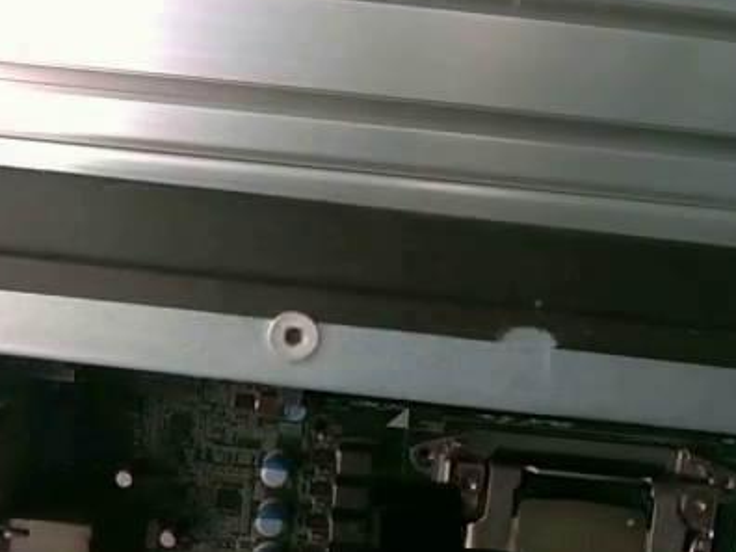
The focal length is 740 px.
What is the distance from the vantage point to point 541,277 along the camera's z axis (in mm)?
74

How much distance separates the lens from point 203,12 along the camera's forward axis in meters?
0.236

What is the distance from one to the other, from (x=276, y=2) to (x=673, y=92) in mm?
136

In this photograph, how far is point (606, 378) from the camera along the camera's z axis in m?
0.074

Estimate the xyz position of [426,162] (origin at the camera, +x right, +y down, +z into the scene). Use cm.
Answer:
(2.0, -3.8, 24.4)

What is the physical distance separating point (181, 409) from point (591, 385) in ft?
0.578

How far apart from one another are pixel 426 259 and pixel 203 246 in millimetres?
23

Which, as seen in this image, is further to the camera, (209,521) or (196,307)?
(209,521)

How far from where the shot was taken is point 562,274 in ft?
0.241

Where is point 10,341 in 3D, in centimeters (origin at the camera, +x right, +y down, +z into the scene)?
(-3.6, 0.6, 7.4)

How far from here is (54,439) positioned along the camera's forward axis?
22.1cm

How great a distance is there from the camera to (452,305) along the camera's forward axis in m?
0.074

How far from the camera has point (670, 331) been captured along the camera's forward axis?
0.074 m

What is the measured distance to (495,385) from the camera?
0.074m

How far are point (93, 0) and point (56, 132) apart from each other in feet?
0.147

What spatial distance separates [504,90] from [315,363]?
190mm

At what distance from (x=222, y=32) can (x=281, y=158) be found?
0.150ft

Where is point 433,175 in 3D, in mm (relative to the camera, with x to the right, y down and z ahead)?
(22, -34, 245)

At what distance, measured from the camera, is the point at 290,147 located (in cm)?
24.2

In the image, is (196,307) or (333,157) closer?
(196,307)

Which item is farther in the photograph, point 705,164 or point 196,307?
point 705,164
